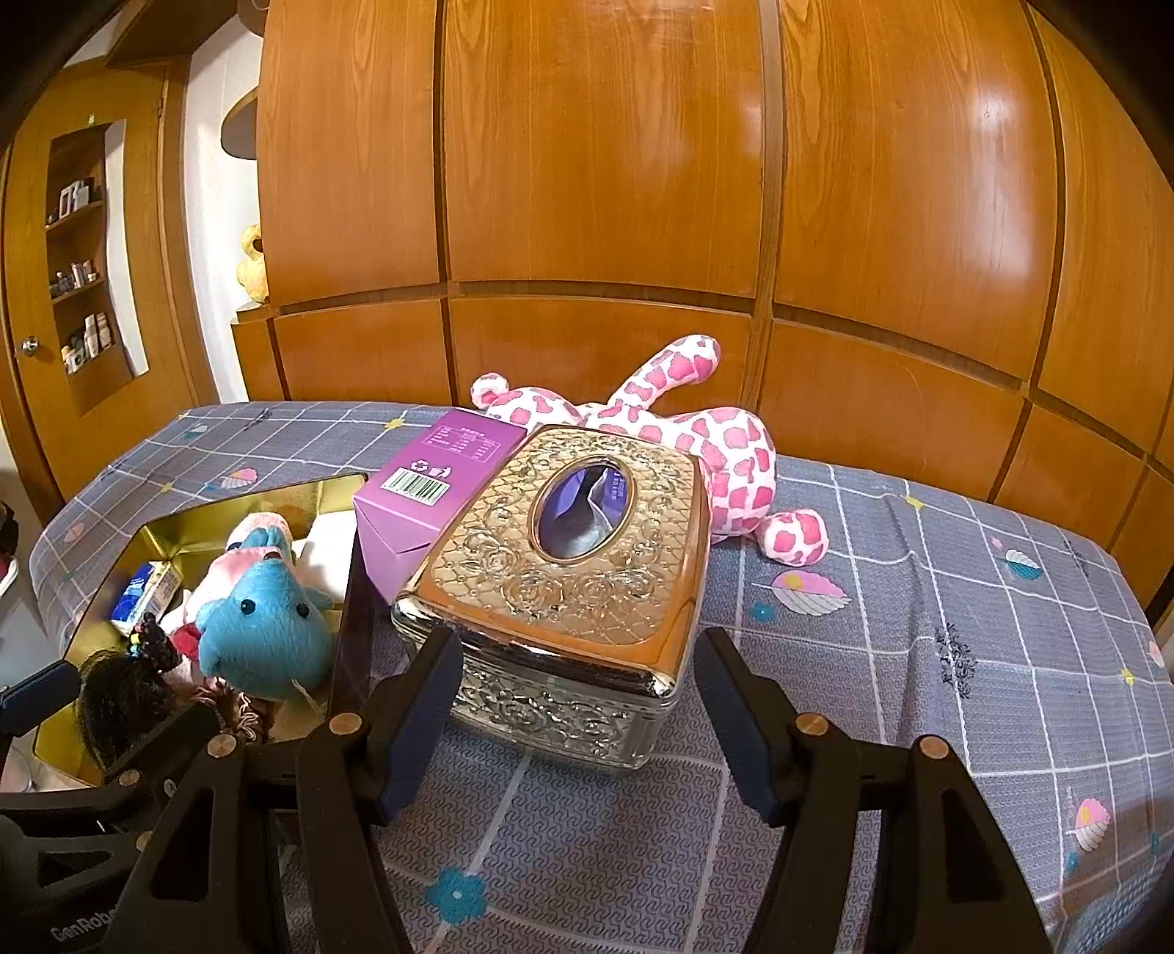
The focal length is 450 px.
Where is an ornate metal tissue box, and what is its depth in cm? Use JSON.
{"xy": [580, 566], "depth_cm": 17.8}
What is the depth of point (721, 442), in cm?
27.4
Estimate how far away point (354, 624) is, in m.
0.229
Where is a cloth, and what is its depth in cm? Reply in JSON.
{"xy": [954, 588], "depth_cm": 29.6}
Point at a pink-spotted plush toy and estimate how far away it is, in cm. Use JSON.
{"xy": [705, 448], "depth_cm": 26.8}
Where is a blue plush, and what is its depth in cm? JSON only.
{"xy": [265, 632], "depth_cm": 17.3}
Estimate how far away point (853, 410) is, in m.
0.440
